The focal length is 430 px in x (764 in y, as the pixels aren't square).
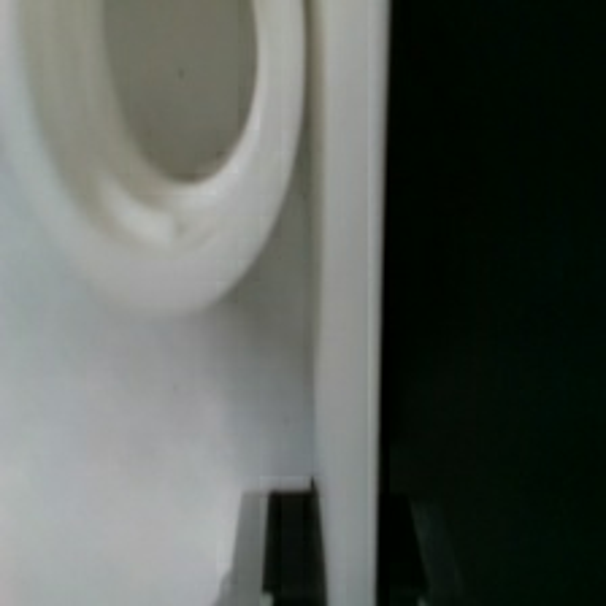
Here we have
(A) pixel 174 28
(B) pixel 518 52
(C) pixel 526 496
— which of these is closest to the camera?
(A) pixel 174 28

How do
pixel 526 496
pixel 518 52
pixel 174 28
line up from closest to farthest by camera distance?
pixel 174 28 → pixel 518 52 → pixel 526 496

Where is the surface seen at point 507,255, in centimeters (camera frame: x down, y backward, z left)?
(-0.5, -9.7, -4.5)

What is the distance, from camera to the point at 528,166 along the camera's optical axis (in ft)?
0.307

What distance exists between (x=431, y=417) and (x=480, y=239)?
2.6cm

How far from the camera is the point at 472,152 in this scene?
9.2 centimetres

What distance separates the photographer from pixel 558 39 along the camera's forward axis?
0.089 metres

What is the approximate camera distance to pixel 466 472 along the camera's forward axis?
10.7 cm

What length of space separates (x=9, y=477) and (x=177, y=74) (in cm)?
5.2

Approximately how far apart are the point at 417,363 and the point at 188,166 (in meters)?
0.058

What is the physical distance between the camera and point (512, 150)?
93mm

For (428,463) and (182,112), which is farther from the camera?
(428,463)

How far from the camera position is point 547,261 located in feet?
0.321

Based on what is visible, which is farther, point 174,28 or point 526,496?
point 526,496

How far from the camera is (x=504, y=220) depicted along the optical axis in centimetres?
9.6

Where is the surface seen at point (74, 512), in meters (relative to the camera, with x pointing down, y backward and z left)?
(0.023, -0.080, 0.044)

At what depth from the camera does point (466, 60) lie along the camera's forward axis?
0.089 m

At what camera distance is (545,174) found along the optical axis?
9.4 cm

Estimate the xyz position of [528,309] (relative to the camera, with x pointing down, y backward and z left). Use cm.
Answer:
(0.2, -10.0, -5.2)

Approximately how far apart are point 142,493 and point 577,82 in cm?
10.1

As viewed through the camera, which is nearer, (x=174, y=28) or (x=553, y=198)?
(x=174, y=28)

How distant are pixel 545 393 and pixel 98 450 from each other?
100 millimetres

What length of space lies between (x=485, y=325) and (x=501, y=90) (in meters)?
0.030
